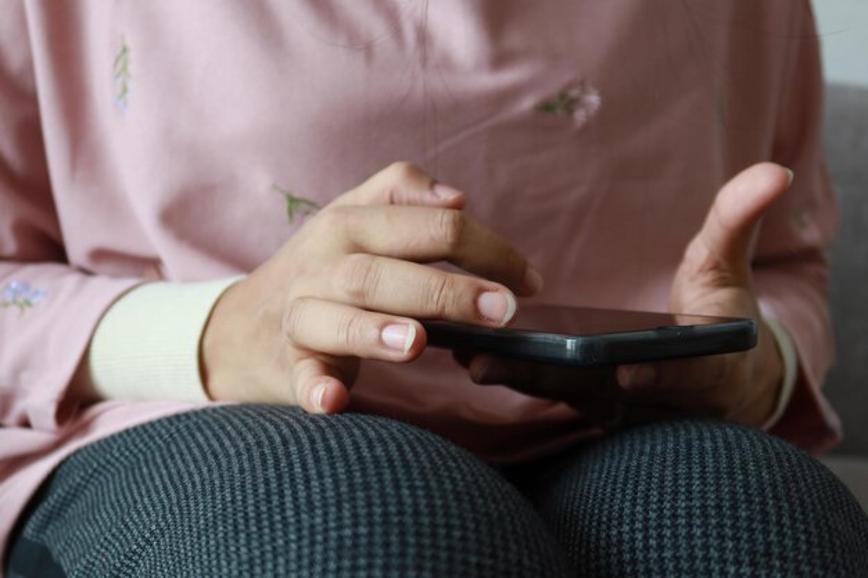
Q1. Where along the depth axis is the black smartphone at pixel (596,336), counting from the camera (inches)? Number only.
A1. 19.8

